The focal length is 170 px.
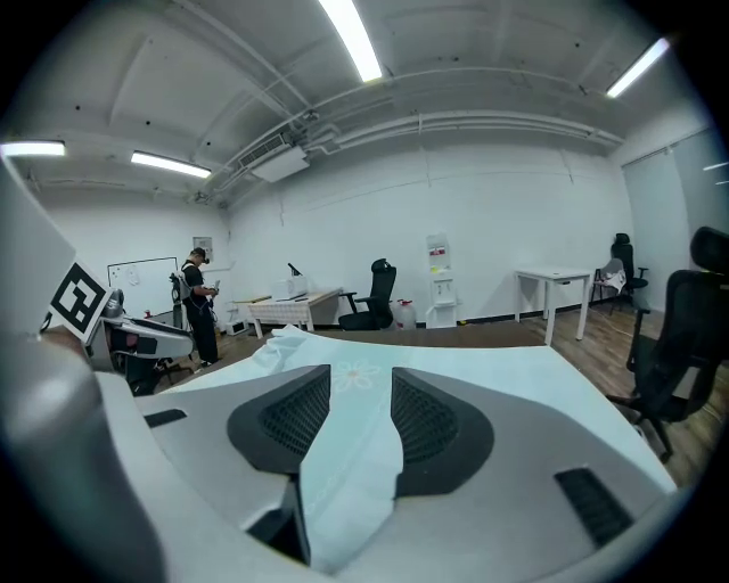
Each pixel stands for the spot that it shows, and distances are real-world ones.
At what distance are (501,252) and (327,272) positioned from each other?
2632 mm

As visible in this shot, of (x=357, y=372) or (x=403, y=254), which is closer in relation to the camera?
(x=357, y=372)

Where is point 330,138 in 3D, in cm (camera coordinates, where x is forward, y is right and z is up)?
(187.4, -37.9, 198.1)

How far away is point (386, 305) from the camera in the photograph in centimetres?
183.7

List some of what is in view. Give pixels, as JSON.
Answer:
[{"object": "tablecloth", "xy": [347, 467]}]

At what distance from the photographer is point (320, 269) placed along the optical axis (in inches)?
111.40

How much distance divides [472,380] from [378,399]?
0.745ft

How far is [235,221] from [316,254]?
246.0 centimetres

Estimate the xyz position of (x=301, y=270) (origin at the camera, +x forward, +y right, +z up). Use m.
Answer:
(2.952, -1.027, 0.273)

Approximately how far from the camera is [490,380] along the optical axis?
0.316 m

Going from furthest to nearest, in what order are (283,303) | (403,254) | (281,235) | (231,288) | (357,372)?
(231,288) > (281,235) > (403,254) > (283,303) > (357,372)

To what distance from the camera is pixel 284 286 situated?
2017mm

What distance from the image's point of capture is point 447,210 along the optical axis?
2.103 meters

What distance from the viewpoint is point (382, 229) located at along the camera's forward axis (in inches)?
95.83

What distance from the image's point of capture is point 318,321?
9.777ft

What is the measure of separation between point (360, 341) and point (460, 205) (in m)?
2.354

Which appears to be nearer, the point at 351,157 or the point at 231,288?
the point at 351,157

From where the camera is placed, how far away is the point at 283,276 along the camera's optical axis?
10.185 feet
